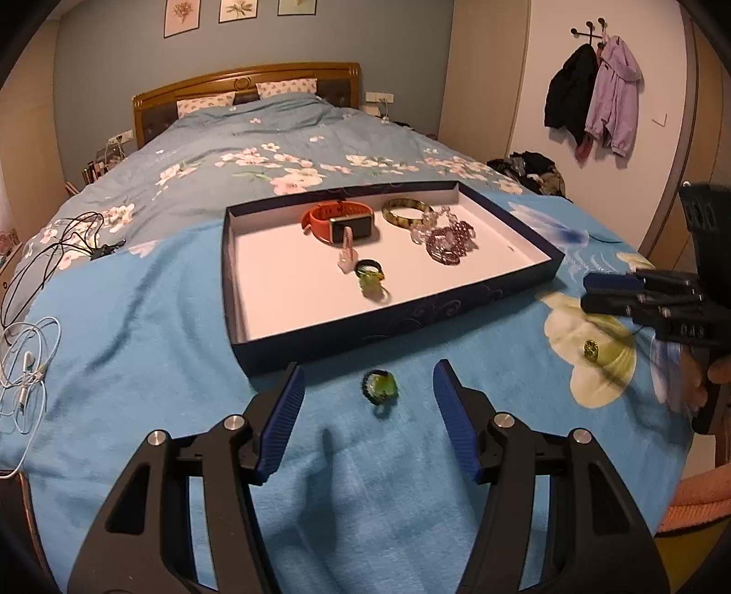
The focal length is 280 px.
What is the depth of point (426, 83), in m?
1.985
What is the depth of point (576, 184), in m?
1.264
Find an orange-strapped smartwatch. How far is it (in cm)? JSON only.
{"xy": [331, 227], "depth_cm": 24.9}
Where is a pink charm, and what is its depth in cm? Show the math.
Position in the image: (348, 256)
Opposite edges: (346, 273), (352, 231)
Apparent size = sqrt((352 - 346)^2 + (273 - 231)^2) = 42 px
True size: about 3.4 cm
Distance = focal length * true size / apparent size = 280 * 3.4 / 42 = 22.7 cm
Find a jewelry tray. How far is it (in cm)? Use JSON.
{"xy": [290, 306], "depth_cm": 20.0}
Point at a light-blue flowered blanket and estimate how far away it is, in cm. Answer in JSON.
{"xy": [369, 504], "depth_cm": 10.6}
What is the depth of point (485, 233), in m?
0.307
